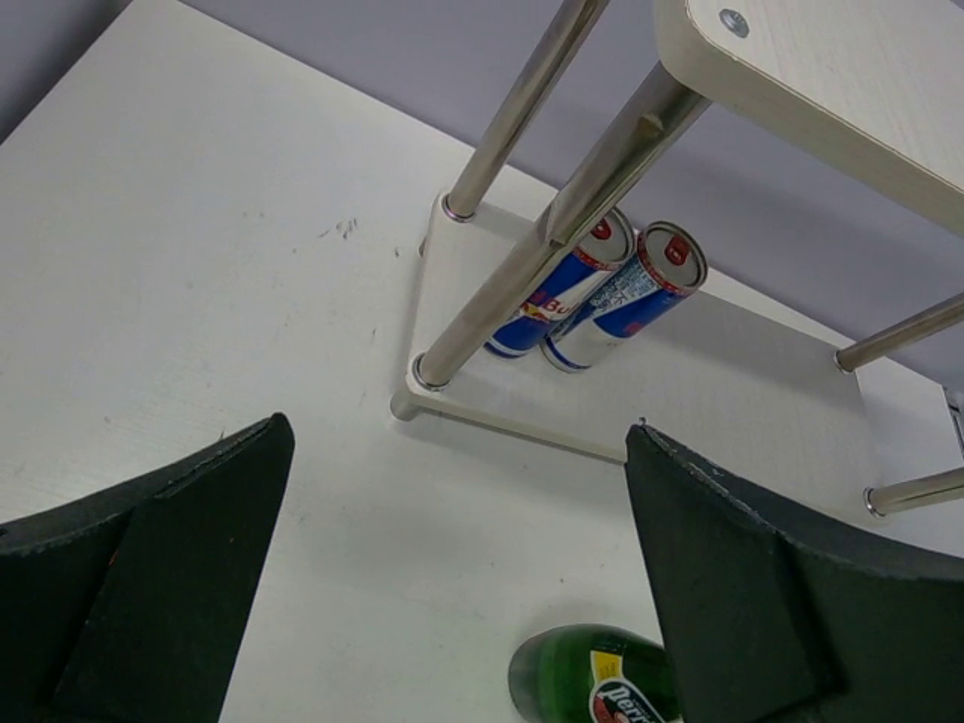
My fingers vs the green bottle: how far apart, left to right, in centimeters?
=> right by 6.4
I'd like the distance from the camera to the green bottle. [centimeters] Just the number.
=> 34.9
